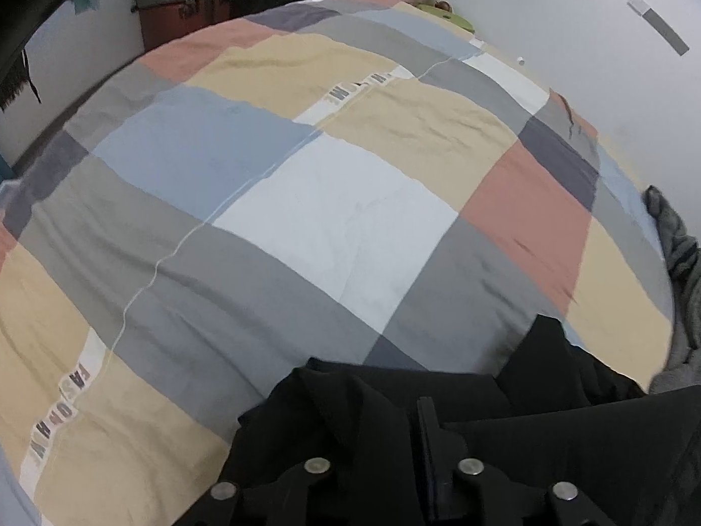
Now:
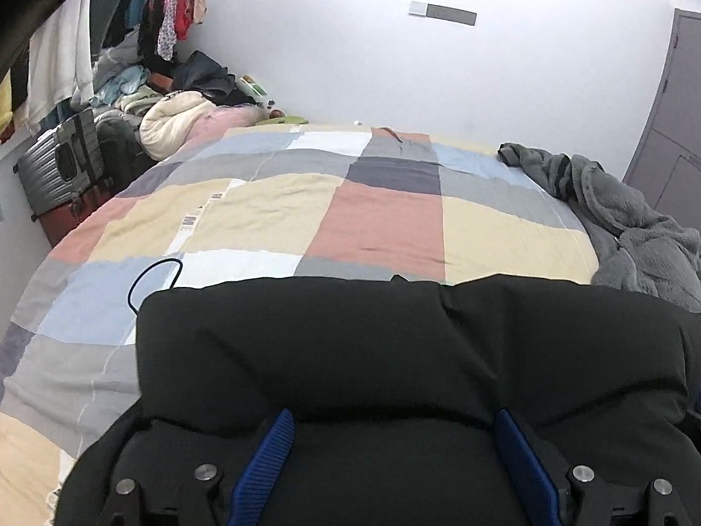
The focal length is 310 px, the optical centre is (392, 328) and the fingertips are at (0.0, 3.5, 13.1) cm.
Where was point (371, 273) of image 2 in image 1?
[515, 275]
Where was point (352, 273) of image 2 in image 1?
[500, 268]
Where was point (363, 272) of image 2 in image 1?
[509, 270]
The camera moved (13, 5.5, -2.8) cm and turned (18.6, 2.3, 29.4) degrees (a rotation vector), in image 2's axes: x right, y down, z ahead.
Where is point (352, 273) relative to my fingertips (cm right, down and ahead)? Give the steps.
In image 1: (500, 268)
Lens distortion: small
Without the rotation = (500, 268) rotated by (-18.6, -2.3, -29.4) degrees = (467, 325)
Shift in x = 467 - 352 = 115 px
Pixels from centre = 467 - 392 = 75 px
Depth = (focal length * move right - pixels from centre * move ahead) / shift = (310 * 13 - 75 * (-2.8)) / 115 = (4030 - (-210)) / 115 = 4240 / 115 = 36.9 cm
Right of the camera: about -4.8 cm
Down from the camera: about -6.8 cm
From the fingertips = (right, down, depth) - fingertips = (-4.8, -6.8, 36.9) - (0.0, 3.5, 13.1) = (-4.8, -10.3, 23.8) cm
Between the fingers? no
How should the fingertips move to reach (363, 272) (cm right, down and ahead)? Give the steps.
In image 1: (509, 270)
Lens distortion: small
Without the rotation = (509, 270) rotated by (-18.6, -2.3, -29.4) degrees = (475, 323)
Shift in x = 475 - 363 = 112 px
Pixels from centre = 475 - 392 = 83 px
Depth = (focal length * move right - pixels from centre * move ahead) / shift = (310 * 13 - 83 * (-2.8)) / 112 = (4030 - (-232.4)) / 112 = 4262.4 / 112 = 38.1 cm
Right of the camera = (x - centre x) * depth / focal length = (363 - 392) * 38.1 / 310 = -3.6 cm
Down from the camera = (y - centre y) * depth / focal length = (272 - 328) * 38.1 / 310 = -6.9 cm
From the fingertips = (right, down, depth) - fingertips = (-3.6, -6.9, 38.1) - (0.0, 3.5, 13.1) = (-3.6, -10.4, 25.0) cm
Between the fingers? no
